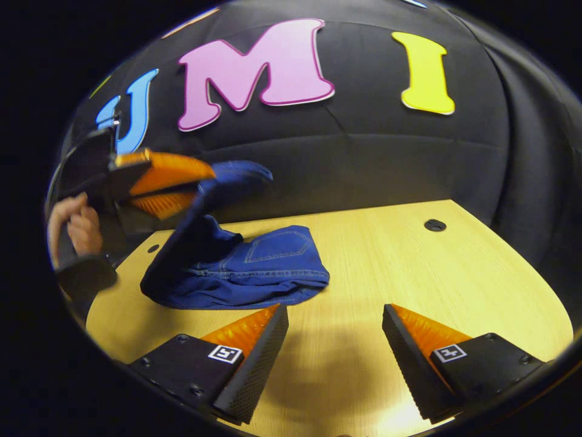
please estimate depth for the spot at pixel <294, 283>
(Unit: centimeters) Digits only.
26.8

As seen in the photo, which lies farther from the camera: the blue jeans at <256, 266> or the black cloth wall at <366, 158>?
black cloth wall

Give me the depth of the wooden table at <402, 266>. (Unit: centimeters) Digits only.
27.5

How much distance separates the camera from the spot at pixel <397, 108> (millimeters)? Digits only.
312

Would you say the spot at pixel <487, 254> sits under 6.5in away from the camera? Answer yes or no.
no

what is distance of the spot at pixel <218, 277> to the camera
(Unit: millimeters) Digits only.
322

